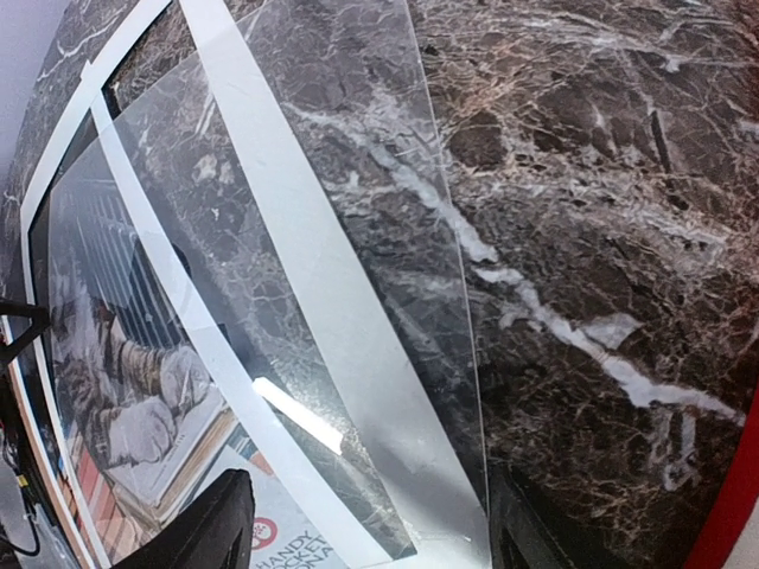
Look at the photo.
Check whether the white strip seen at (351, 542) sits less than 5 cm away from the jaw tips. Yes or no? Yes.
